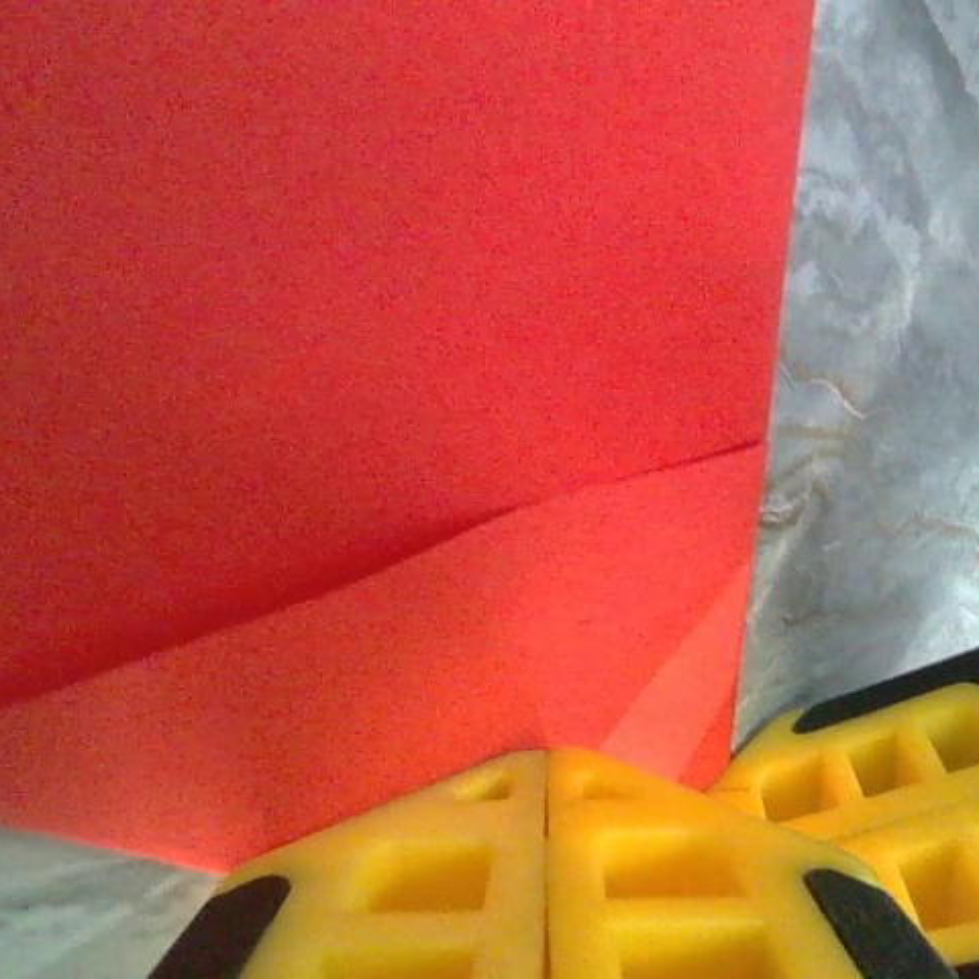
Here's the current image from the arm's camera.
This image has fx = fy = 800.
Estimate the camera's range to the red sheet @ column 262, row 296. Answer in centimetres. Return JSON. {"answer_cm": 6.1}
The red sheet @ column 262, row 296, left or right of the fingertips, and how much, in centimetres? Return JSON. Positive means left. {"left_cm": 2.2}
